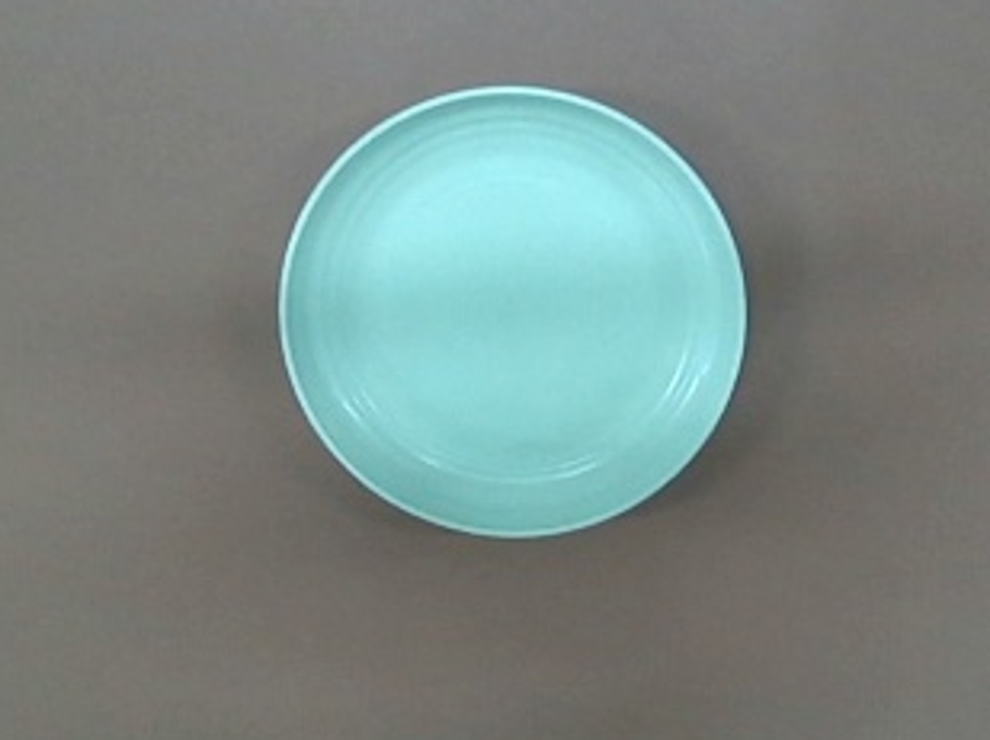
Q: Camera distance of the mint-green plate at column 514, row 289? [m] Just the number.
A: 0.546
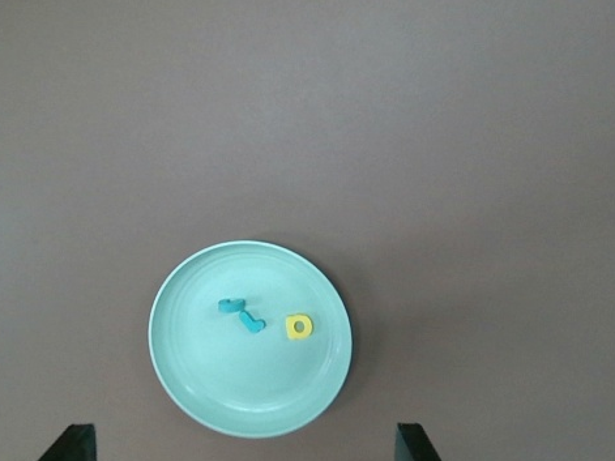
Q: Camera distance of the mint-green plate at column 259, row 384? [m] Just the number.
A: 0.508
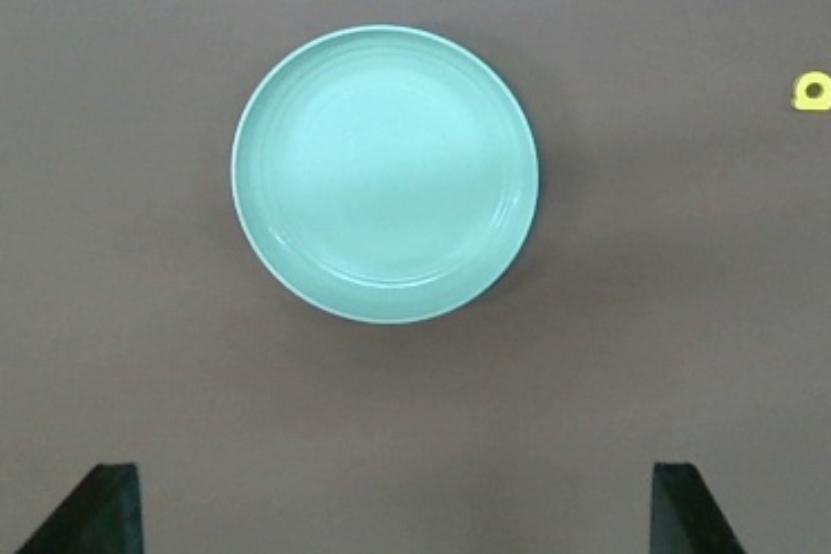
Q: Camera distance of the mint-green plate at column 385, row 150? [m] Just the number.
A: 0.575
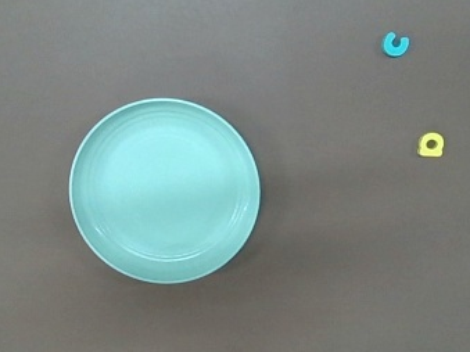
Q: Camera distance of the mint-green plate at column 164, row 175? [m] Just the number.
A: 0.574
